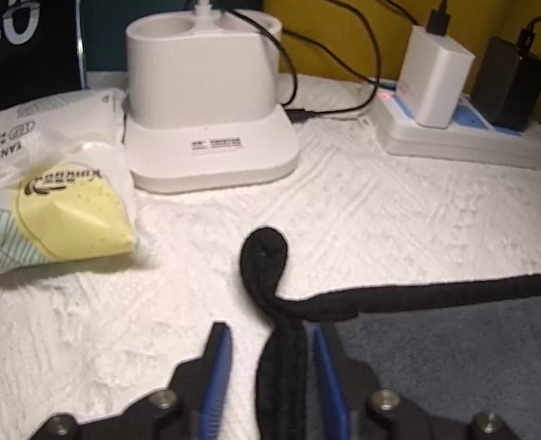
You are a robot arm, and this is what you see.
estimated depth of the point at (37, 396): 96 millimeters
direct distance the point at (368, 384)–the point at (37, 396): 117 millimeters
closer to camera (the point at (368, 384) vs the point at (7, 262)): the point at (368, 384)
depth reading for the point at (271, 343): 122 millimeters
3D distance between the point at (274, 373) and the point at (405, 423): 56 millimeters
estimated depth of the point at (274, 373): 112 millimeters
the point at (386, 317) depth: 129 millimeters
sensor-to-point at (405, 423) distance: 65 millimeters
